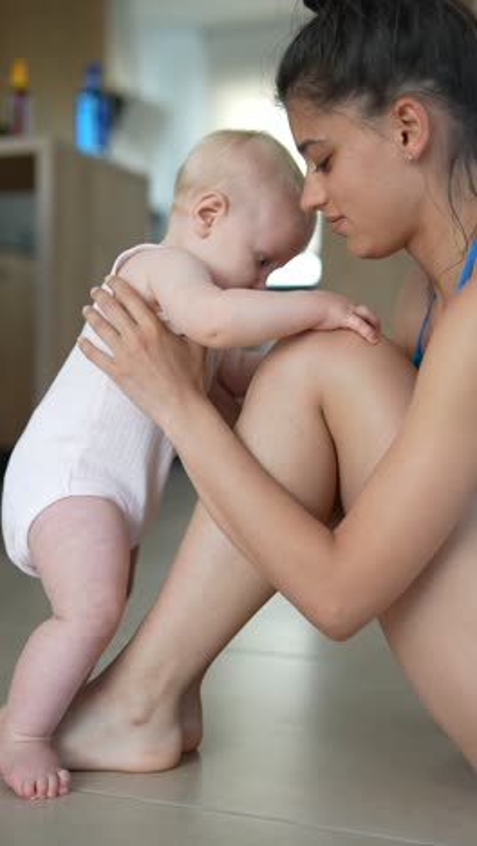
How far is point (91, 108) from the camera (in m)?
3.988
